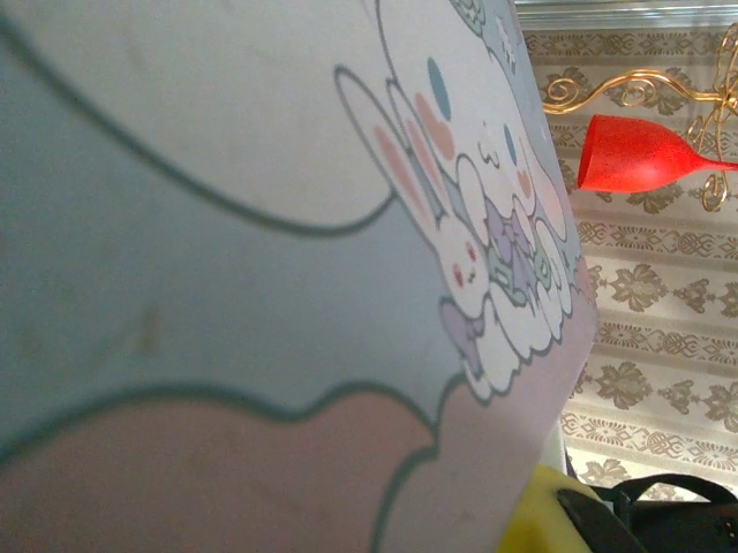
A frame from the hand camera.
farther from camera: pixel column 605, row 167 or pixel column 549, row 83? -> pixel column 549, row 83
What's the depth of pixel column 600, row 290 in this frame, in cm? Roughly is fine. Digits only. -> 65
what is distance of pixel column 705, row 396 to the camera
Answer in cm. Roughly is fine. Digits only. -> 61
